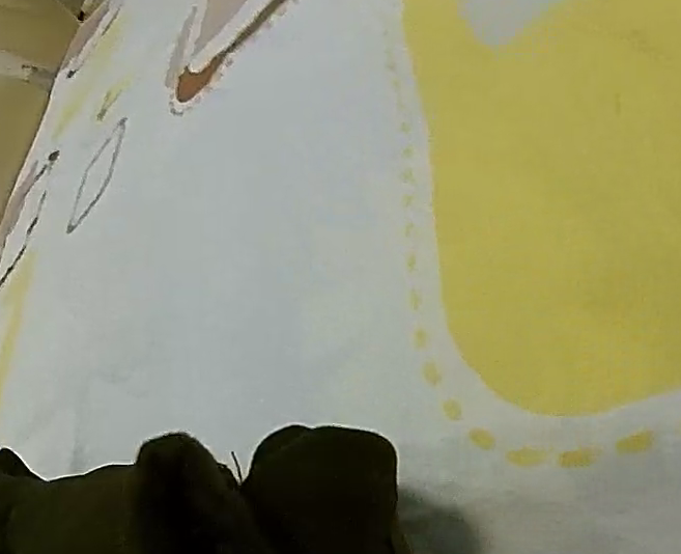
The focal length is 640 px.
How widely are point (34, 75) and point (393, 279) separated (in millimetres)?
1509

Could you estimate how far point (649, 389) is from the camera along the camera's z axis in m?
0.103

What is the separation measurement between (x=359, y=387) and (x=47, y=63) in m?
1.556

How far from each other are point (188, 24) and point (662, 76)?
1.556ft

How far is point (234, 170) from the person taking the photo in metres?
0.291

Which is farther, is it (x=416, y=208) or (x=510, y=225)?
(x=416, y=208)

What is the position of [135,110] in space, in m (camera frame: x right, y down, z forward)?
(-0.179, -0.152, 0.536)

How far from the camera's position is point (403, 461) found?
0.142m

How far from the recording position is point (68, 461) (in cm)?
32.8

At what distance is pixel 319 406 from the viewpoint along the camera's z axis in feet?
0.572

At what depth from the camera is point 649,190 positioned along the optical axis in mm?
119

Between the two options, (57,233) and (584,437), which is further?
(57,233)

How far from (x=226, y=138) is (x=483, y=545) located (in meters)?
0.250

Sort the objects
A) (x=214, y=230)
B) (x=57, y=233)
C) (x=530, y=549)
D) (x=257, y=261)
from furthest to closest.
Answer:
(x=57, y=233)
(x=214, y=230)
(x=257, y=261)
(x=530, y=549)

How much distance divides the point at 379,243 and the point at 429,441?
65 mm

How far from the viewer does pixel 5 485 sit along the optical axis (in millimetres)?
275

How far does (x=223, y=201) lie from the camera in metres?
0.287

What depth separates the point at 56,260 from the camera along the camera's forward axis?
22.68 inches

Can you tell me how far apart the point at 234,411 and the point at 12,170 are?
1.261 meters

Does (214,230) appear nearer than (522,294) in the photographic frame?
No

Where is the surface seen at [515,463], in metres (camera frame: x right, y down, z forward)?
(0.035, 0.036, 0.119)

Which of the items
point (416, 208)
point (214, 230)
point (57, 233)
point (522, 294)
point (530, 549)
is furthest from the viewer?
point (57, 233)

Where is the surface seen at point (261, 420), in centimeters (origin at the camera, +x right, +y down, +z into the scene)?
(-2.4, 4.5, 19.4)
